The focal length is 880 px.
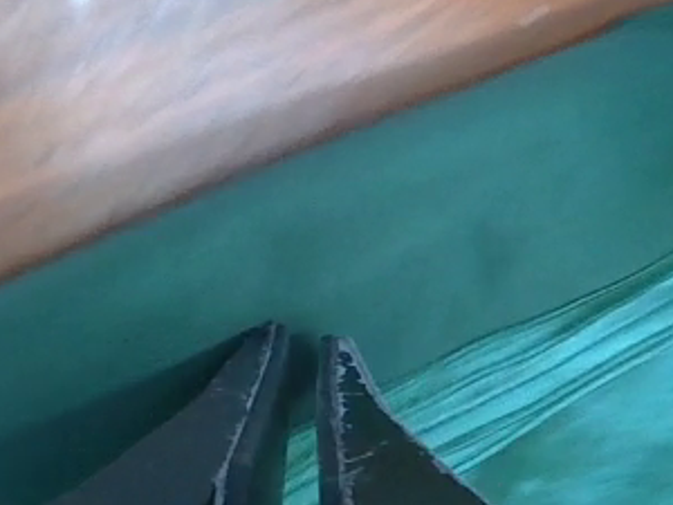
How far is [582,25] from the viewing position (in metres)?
0.181

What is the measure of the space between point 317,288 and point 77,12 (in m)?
0.061

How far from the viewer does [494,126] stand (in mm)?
167

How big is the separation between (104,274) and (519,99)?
0.085 meters

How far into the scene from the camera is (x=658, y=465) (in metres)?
0.202

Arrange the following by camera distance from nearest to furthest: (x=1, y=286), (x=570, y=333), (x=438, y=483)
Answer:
(x=438, y=483)
(x=1, y=286)
(x=570, y=333)

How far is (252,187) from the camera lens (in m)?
0.150

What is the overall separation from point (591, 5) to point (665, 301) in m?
0.067

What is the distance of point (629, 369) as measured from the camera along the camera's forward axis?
0.637ft

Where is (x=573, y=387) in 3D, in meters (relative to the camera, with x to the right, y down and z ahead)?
(0.050, 0.029, 0.187)

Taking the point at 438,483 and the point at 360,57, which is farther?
the point at 360,57

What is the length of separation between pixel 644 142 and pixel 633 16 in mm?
27

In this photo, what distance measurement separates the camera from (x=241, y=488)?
0.084m

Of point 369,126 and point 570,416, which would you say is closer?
point 369,126

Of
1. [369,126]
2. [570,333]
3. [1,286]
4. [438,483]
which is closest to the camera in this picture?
[438,483]

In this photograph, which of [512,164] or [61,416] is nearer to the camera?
[61,416]

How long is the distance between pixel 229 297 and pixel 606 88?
3.46 inches

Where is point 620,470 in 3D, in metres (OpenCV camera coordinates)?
(0.064, 0.049, 0.197)

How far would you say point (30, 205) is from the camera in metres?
0.141

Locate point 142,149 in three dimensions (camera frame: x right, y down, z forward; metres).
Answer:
(-0.033, -0.017, 0.147)

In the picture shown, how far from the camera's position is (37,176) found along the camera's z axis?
14.0cm

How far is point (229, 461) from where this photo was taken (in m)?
0.091

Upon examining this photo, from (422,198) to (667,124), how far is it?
6.0 cm
